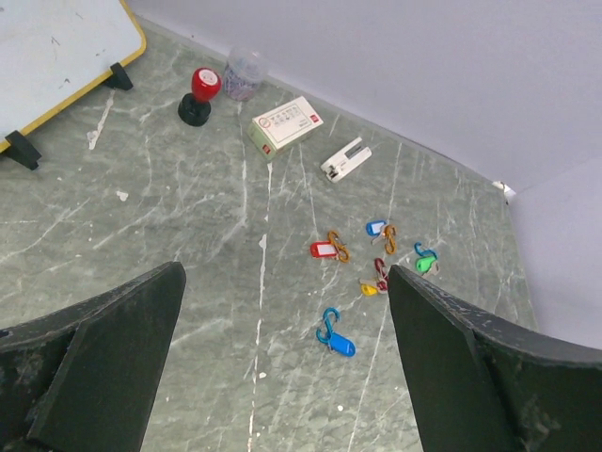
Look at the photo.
**left shift needed to align gripper with the yellow tag at (369, 291)? Reply YES or NO.**
NO

**Would the hand remain short of the yellow tag at (369, 291) following a 50 cm forward move along its axis? Reply YES or NO.**
NO

**From the wrist camera view, how far is the blue key tag at (340, 344) from the fingertips?**
Roughly 36.4 cm

